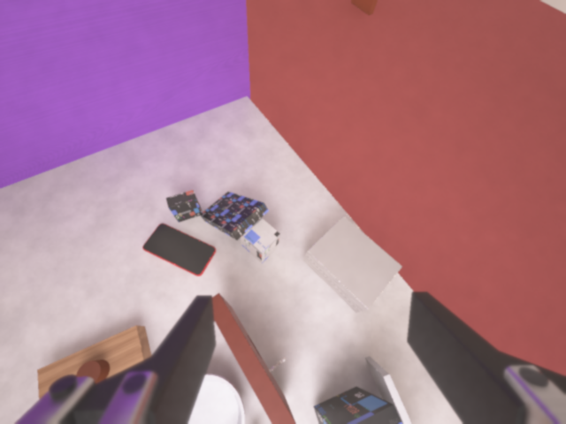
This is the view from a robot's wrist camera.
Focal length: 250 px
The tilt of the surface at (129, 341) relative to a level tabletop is 0 degrees.
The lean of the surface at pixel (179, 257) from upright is 90 degrees.
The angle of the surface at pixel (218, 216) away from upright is 53 degrees.
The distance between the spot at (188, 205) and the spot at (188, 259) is 0.118 meters.
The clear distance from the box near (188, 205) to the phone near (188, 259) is 0.017 meters.
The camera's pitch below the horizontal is 63 degrees.
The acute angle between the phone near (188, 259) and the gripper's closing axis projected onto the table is 25 degrees.
